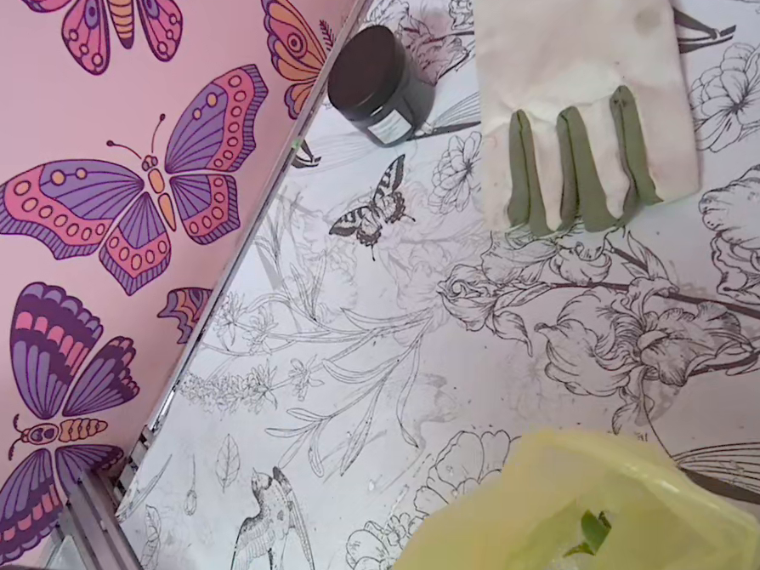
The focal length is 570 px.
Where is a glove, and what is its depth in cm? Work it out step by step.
Pixel: (583, 93)
Edges: (479, 76), (675, 41)
Size in pixels = √((675 − 479)² + (76 − 41)²) = 199 px
Real size ≈ 13.6 cm
Distance = focal length × real size / size in pixels = 570 × 13.6 / 199 = 39.0 cm
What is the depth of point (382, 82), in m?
0.446
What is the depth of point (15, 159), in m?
0.509
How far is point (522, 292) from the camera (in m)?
0.393
